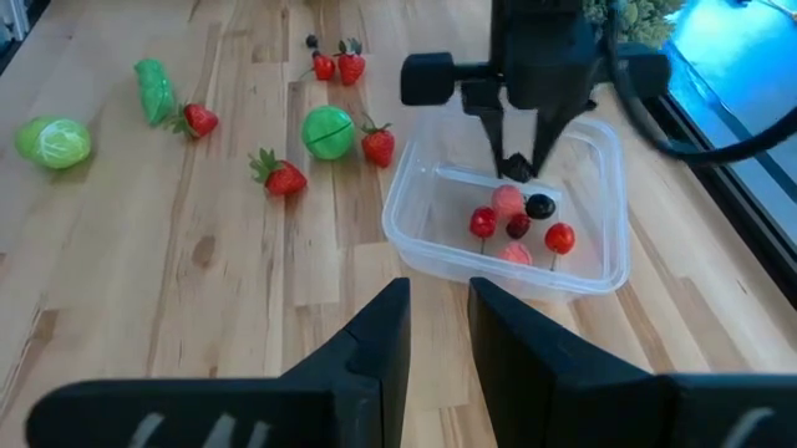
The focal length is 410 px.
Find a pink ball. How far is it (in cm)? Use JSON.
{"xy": [507, 197], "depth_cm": 35.6}
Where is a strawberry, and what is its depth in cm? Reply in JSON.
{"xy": [278, 174], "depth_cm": 35.3}
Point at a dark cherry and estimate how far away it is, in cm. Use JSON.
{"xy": [541, 205], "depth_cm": 35.4}
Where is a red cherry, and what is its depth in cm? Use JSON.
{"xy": [561, 235], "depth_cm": 33.7}
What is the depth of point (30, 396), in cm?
26.5
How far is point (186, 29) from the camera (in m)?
0.511
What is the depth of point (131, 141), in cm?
39.7
